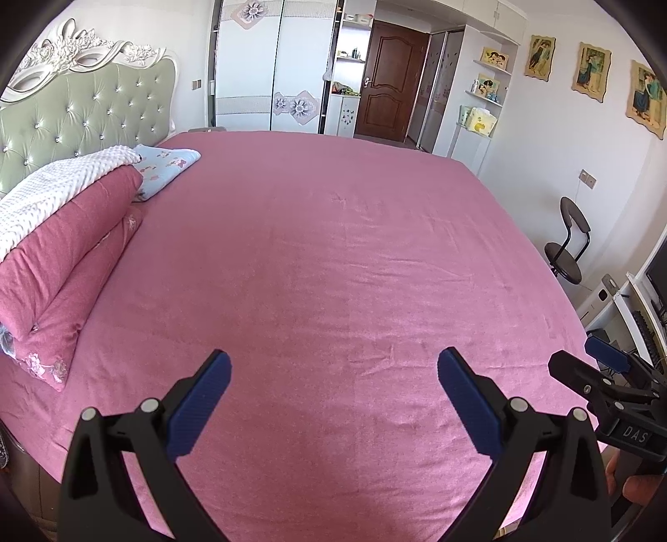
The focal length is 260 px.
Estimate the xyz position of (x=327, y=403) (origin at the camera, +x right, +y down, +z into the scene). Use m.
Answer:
(-0.013, 0.221, 0.420)

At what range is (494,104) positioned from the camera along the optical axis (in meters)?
2.019

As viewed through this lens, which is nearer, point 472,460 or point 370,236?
point 472,460

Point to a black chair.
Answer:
(569, 242)

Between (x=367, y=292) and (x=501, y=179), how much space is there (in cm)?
262.8

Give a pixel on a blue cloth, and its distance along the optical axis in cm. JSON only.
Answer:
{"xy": [167, 165], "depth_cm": 89.4}

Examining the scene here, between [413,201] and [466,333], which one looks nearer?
[466,333]

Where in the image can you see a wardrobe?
(271, 63)

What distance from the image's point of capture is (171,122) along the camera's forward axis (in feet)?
4.159

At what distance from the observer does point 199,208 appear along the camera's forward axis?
0.775m

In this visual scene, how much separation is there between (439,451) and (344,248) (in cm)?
55.8

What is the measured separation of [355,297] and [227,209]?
0.529 m

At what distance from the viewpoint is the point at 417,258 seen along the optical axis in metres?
0.723

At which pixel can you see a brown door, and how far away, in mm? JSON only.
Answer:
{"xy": [392, 79], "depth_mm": 2956}

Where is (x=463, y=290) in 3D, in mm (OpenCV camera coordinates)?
(363, 30, 655)

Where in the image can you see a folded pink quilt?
(63, 259)

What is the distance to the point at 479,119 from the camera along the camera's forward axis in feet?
6.907

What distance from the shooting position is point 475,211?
1.023 m

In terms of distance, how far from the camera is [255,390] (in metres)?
0.422

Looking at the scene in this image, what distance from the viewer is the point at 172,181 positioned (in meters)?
0.903

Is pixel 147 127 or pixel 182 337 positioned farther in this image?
pixel 147 127

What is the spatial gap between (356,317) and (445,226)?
563mm

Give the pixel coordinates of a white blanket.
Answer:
(54, 188)
